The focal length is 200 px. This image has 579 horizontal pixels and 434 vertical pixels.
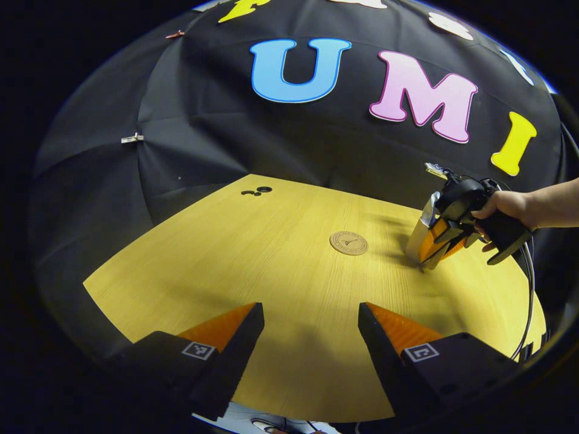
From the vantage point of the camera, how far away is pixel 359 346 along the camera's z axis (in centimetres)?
18.7

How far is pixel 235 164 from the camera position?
71.0 centimetres

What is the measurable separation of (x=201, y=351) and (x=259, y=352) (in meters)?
0.16

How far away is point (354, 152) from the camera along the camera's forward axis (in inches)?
22.43

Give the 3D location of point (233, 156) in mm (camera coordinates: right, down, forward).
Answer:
(-222, -263, 690)

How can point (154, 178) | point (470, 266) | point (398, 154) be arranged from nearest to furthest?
point (470, 266)
point (398, 154)
point (154, 178)

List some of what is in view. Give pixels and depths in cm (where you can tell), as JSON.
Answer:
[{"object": "desktop", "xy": [266, 271], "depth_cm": 32.3}, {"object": "coaster", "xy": [348, 243], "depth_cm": 41.9}, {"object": "cup", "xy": [417, 238], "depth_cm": 34.0}, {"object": "cable", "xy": [528, 301]}]

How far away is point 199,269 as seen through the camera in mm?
304

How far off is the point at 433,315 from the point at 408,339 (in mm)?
236

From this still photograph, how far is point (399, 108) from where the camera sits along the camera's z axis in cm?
41.6

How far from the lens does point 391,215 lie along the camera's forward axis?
56.1 centimetres

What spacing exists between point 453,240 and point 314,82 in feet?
1.92

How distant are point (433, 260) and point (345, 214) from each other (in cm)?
29.9

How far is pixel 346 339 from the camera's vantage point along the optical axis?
7.90 inches

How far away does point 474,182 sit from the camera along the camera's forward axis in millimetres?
181

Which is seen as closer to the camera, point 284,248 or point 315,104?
point 284,248

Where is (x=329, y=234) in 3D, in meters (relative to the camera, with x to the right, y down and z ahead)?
(0.093, 0.046, 0.447)

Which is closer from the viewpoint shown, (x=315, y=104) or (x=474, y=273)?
(x=474, y=273)
